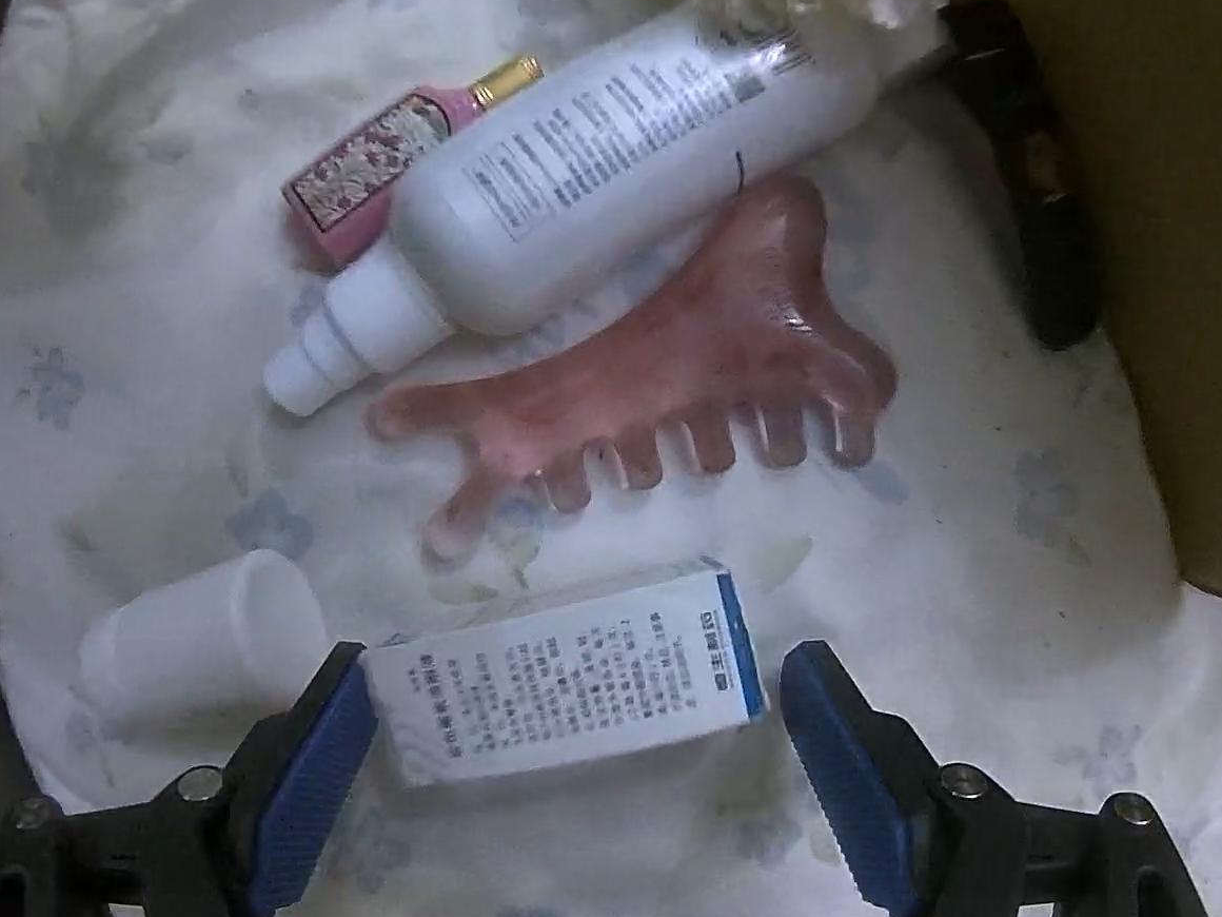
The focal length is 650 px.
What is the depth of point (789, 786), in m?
0.10
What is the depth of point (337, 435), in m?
0.11
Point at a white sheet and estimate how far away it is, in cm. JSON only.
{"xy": [990, 574], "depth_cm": 9.9}
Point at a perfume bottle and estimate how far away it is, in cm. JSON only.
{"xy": [340, 198], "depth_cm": 10.6}
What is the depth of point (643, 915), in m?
0.10
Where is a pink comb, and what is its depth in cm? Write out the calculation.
Location: (744, 332)
Endpoints: (467, 473), (836, 312)
Apparent size = √((836 - 467)² + (473 - 312)²) = 403 px
Real size ≈ 6.8 cm
Distance = focal length × real size / apparent size = 650 × 6.8 / 403 = 11.0 cm
